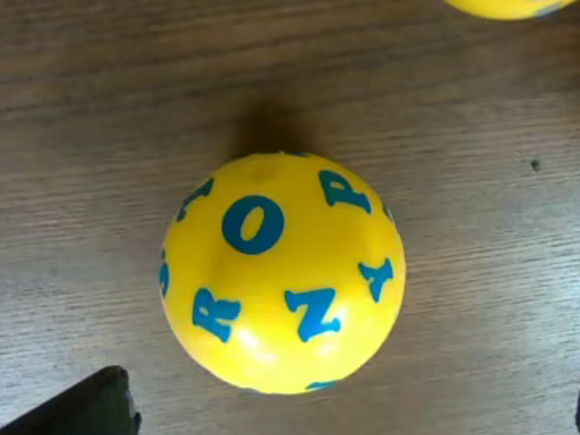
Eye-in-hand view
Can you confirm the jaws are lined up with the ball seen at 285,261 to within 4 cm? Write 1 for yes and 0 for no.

1

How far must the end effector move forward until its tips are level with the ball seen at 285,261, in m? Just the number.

0.03

